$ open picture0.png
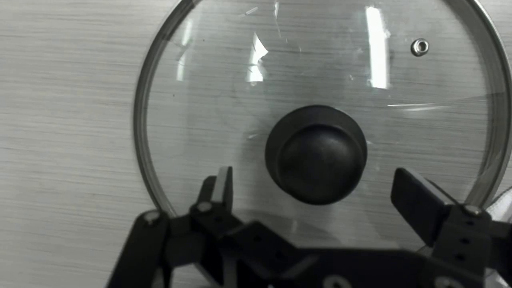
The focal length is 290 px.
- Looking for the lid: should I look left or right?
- right
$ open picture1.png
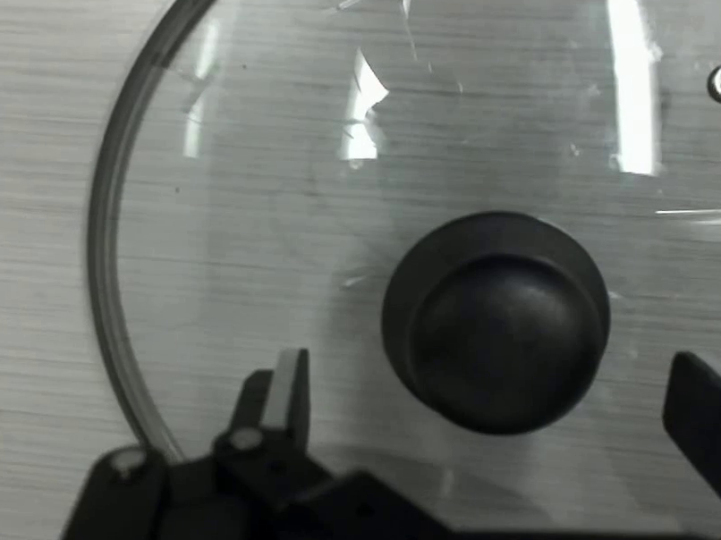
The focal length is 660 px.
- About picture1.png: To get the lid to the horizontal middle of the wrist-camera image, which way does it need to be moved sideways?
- left
